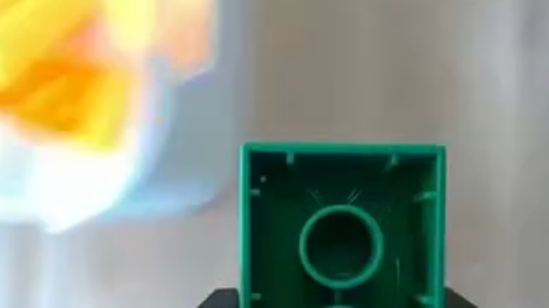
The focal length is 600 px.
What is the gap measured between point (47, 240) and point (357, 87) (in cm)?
13.5

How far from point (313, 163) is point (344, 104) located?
0.118 metres

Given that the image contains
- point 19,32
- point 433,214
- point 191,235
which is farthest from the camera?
point 191,235

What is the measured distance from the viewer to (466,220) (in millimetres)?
192

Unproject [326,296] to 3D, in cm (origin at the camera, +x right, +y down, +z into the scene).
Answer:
(0.8, 2.2, 9.3)

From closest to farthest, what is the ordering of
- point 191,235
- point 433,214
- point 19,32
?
point 433,214
point 19,32
point 191,235

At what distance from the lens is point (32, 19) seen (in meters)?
0.202

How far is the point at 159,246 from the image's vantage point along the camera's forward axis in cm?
22.2

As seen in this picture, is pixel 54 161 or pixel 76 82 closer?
pixel 76 82

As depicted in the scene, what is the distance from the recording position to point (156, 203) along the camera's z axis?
0.734 ft

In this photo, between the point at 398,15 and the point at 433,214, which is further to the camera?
the point at 398,15

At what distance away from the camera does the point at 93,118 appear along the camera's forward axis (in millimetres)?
212

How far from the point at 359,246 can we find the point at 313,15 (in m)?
0.139

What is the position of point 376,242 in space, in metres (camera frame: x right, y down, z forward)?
(0.015, 0.013, 0.089)

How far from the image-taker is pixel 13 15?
195 millimetres

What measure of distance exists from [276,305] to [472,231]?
117mm

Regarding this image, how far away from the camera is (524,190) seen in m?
0.188

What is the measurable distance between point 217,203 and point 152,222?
0.088 feet

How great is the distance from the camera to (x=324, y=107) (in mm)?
212

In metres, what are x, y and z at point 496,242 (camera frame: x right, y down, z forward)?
(0.071, 0.028, 0.188)

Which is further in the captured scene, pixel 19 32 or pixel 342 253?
pixel 19 32

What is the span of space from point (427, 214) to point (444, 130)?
11.2cm

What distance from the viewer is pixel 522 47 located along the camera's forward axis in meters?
0.196
